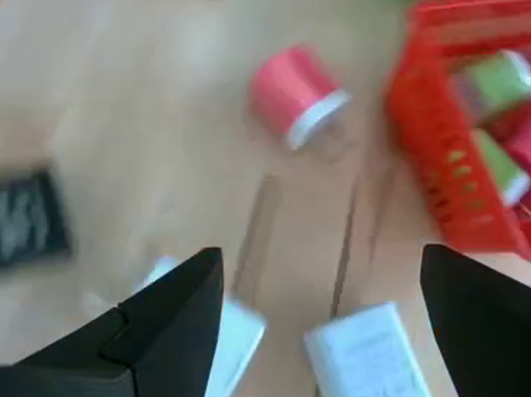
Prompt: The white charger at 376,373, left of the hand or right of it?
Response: right

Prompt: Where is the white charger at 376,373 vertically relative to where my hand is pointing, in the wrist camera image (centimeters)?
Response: down 6.6

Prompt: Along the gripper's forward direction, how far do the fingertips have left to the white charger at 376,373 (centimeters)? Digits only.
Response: 4.2

